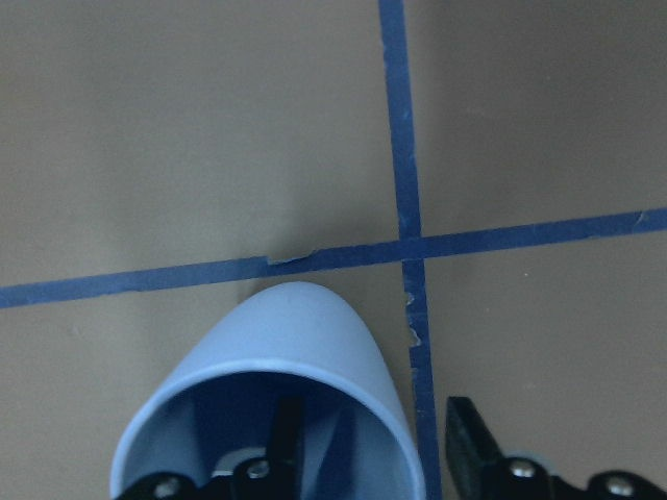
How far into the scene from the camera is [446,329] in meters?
0.224

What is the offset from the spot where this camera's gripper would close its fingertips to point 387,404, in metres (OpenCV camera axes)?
(0.002, -0.015, -0.026)

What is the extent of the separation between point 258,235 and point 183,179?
0.040m

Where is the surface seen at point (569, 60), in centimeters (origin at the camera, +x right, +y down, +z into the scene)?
(9.5, -7.8, 19.7)

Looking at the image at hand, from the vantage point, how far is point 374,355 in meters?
0.178

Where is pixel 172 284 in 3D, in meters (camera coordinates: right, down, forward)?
(-0.074, 0.015, 0.219)

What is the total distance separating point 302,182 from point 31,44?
0.123 metres

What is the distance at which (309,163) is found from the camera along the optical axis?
20.7 cm

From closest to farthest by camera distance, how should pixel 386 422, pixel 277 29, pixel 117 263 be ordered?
1. pixel 386 422
2. pixel 277 29
3. pixel 117 263

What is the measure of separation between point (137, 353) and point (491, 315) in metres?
0.166

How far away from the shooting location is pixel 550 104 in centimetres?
20.1

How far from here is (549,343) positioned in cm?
22.5

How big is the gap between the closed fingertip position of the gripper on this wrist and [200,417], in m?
0.064

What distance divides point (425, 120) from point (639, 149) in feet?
0.303

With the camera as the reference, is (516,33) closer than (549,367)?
Yes

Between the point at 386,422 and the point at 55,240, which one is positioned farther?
the point at 55,240

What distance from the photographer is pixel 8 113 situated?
20.2 centimetres

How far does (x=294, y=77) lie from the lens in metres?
0.199

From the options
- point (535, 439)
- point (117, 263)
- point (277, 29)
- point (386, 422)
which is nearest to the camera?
point (386, 422)

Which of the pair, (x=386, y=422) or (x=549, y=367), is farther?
(x=549, y=367)

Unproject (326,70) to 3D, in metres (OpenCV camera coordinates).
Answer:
(-0.004, -0.074, 0.198)

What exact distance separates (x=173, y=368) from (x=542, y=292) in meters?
0.174

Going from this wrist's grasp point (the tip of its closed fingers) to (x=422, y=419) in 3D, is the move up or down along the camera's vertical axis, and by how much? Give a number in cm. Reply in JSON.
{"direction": "down", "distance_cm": 2.4}

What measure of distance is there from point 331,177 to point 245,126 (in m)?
0.042

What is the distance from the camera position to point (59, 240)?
8.43 inches

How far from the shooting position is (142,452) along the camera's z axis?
139 mm

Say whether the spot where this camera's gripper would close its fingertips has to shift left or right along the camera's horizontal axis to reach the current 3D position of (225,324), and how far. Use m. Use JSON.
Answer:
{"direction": "left", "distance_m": 0.051}
